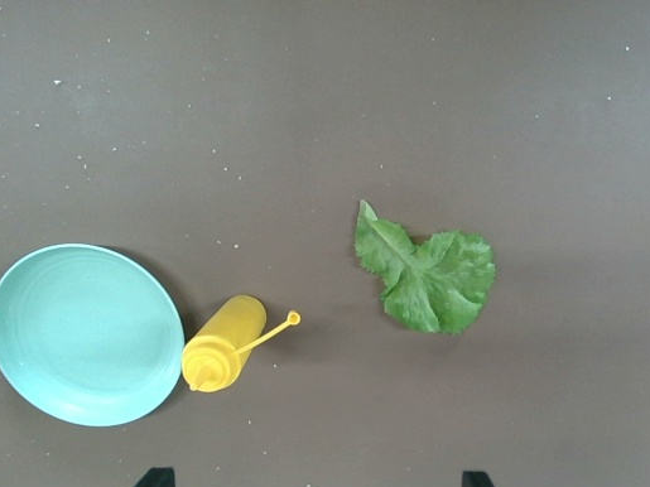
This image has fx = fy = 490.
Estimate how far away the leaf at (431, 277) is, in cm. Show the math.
Actual size ≈ 14.2 cm
Endpoints: (358, 256), (486, 294)
Apparent size = √((486 - 358)² + (294 - 256)²) = 134 px
Depth = focal length · actual size / apparent size = 490 · 14.2 / 134 = 51.9 cm
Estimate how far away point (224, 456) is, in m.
0.57
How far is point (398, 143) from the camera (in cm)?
48.3
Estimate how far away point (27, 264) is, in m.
0.48
